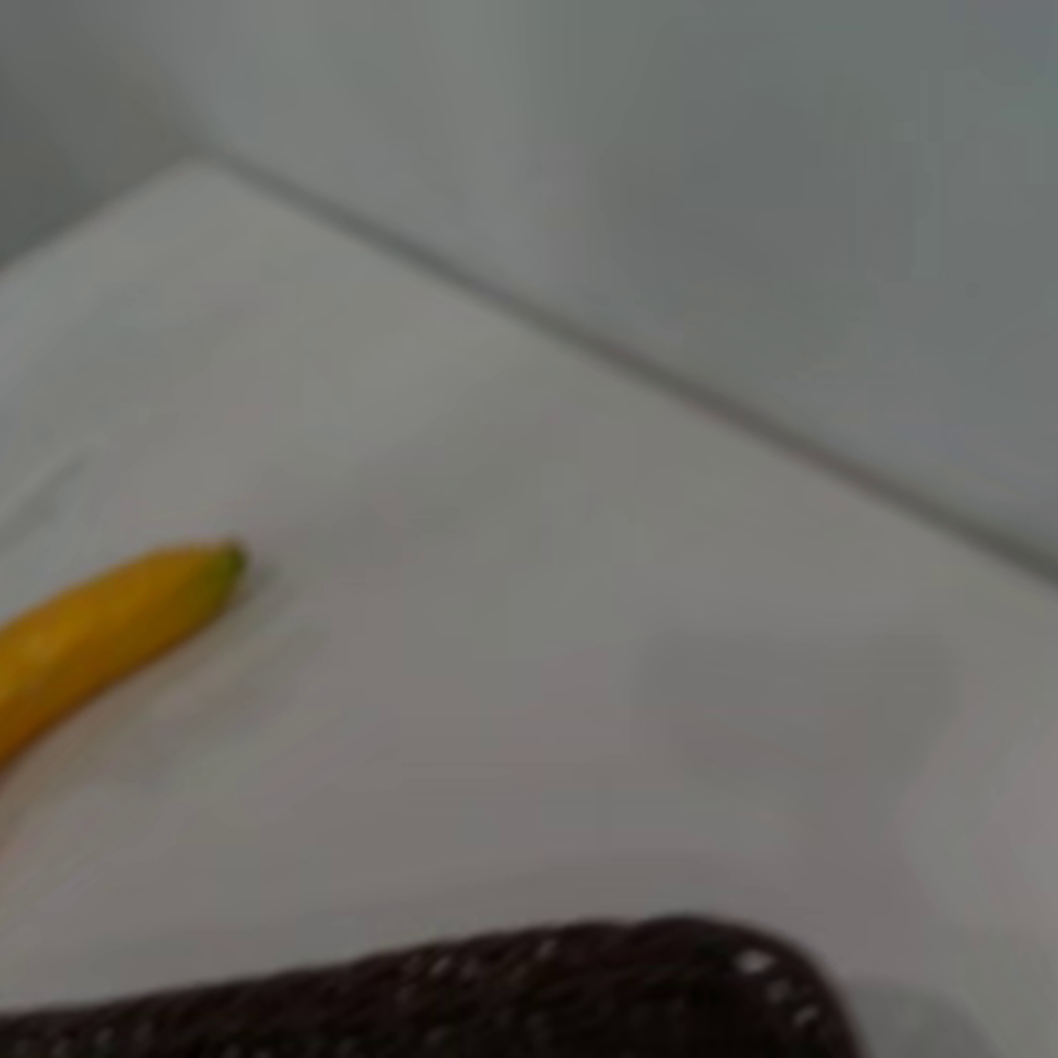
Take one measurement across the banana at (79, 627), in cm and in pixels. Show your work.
Physical span ~ 3.8 cm
Endpoints: (56, 595), (119, 682)
Span in the image = sqrt((119 - 56)**2 + (682 - 595)**2) = 107 px
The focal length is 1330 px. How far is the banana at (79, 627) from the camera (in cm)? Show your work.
Depth = focal length * physical span / span in the image = 1330 * 3.8 / 107 = 47.2 cm
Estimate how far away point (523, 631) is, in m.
0.477
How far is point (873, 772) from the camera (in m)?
0.418
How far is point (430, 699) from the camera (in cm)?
46.6
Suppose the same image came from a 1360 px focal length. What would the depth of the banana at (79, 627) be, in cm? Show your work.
Depth = focal length * physical span / span in the image = 1360 * 3.8 / 107 = 48.3 cm
